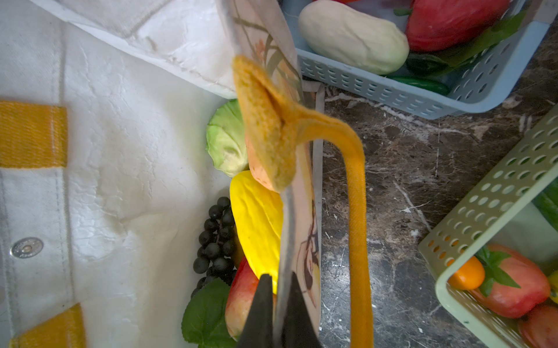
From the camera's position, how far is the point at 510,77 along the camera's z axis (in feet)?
0.462

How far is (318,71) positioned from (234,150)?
128 mm

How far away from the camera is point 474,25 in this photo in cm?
17.5

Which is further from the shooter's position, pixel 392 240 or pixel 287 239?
pixel 392 240

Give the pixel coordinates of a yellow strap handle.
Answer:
[356,211]

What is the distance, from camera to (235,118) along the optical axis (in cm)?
21.6

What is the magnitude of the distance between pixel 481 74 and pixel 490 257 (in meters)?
0.153

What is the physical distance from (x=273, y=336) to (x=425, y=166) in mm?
253

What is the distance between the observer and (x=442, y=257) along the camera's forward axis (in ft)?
0.604

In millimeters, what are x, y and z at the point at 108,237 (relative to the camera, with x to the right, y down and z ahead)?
(-141, 51, 161)

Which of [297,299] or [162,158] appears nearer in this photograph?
[297,299]

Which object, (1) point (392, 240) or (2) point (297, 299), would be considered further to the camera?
(1) point (392, 240)

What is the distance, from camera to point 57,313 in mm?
139

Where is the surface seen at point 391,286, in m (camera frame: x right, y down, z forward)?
(0.144, 0.137, 0.249)

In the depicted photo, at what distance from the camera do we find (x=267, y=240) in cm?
17.9

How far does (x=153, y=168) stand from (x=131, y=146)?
0.037m

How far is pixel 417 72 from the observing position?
0.699ft

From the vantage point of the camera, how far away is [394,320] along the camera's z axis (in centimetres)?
24.9
